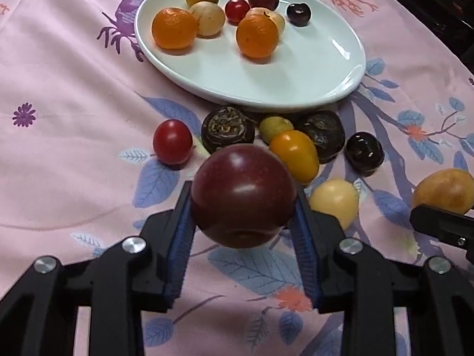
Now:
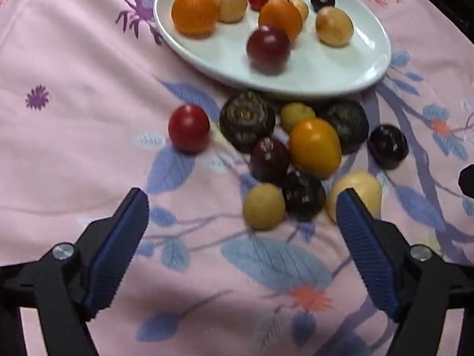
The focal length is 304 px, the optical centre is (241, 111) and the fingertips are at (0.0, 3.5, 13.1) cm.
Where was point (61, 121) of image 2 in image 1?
[49, 138]
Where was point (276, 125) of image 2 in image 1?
[256, 137]
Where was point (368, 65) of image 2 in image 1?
[344, 76]
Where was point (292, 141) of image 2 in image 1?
[271, 152]
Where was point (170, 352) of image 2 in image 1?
[167, 355]
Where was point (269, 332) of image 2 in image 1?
[258, 332]
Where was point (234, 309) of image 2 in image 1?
[224, 312]
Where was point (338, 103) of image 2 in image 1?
[314, 114]
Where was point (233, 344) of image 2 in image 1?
[225, 346]
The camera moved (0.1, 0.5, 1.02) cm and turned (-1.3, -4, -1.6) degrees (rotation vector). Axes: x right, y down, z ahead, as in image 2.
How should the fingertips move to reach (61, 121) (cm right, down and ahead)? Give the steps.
Same point in image 1: (49, 138)
Lens distortion: too large to triangulate
Depth ≈ 21.5 cm
Right of the camera ≈ -14.5 cm
Down from the camera ≈ 0.9 cm
Offset = (right, down, depth) − fingertips = (-14.5, 0.9, 21.5) − (0.0, 3.5, 13.1) = (-14.5, -2.6, 8.4) cm
Between the fingers? no
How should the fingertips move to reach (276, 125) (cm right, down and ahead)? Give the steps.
Same point in image 1: (256, 137)
Lens distortion: small
Without the rotation = (256, 137) rotated by (1.3, 4, 1.6) degrees = (277, 131)
Disparity in y = 131 − 125 = 6 px, too small to triangulate
Depth ≈ 24.2 cm
Right of the camera = (x − centre x) × depth ÷ focal length = (276 − 241) × 24.2 ÷ 304 = 2.8 cm
Down from the camera = (y − centre y) × depth ÷ focal length = (125 − 111) × 24.2 ÷ 304 = 1.1 cm
Offset = (right, down, depth) − fingertips = (2.8, 1.1, 24.2) − (0.0, 3.5, 13.1) = (2.8, -2.4, 11.1) cm
Between the fingers? no
